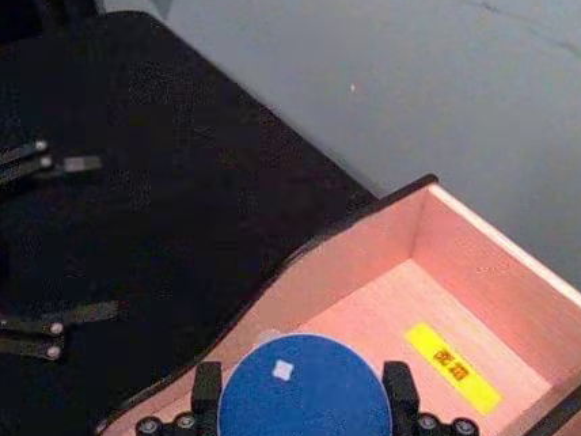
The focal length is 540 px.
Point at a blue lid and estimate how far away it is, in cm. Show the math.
Position in the image: (302, 409)
Opposite edges: (220, 417), (388, 410)
Span in pixels = √((388 - 220)² + (417 - 410)²) = 168 px
True span ≈ 4.8 cm
Depth = focal length · true span / span in pixels = 540 · 4.8 / 168 = 15.4 cm
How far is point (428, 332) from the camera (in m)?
0.262
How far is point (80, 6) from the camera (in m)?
0.836
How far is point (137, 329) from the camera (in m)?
0.363
